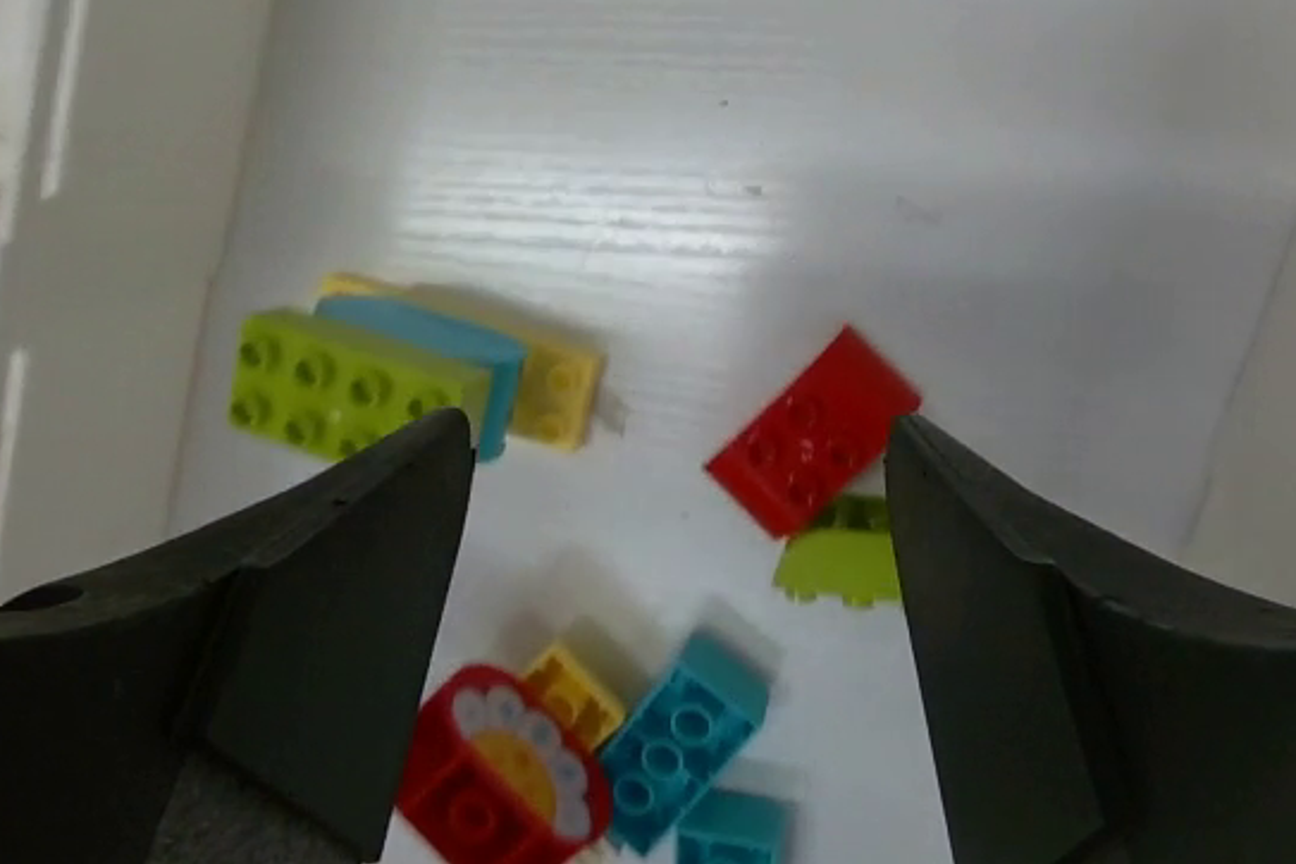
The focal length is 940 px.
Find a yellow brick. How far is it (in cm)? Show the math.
Position in the image: (571, 690)
Opposite edges: (537, 658), (609, 731)
Apparent size = sqrt((609 - 537)^2 + (731 - 658)^2) = 103 px
True size ≈ 3.1 cm
Distance from the camera = focal length * true size / apparent size = 940 * 3.1 / 103 = 28.3 cm
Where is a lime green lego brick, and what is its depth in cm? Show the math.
Position in the image: (841, 557)
Opposite edges: (836, 500), (836, 595)
Apparent size = 595 - 500 = 95 px
True size ≈ 2.6 cm
Distance from the camera = focal length * true size / apparent size = 940 * 2.6 / 95 = 25.7 cm
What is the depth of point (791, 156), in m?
0.272
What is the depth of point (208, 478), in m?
0.330
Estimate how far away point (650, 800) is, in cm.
28.6
